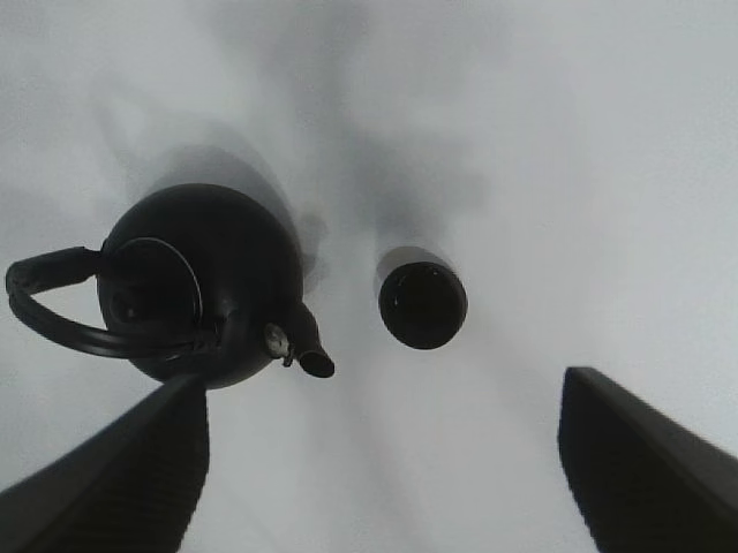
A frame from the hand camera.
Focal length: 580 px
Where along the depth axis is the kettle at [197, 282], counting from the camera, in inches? Maybe 11.9 inches.
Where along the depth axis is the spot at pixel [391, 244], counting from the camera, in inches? Maybe 13.7 inches.
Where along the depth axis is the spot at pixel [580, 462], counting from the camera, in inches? Maybe 4.3 inches.
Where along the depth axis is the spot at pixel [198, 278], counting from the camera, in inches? Maybe 11.9 inches.
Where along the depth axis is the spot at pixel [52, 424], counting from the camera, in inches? Maybe 18.9 inches.
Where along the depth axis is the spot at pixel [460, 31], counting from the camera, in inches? Maybe 12.7 inches.
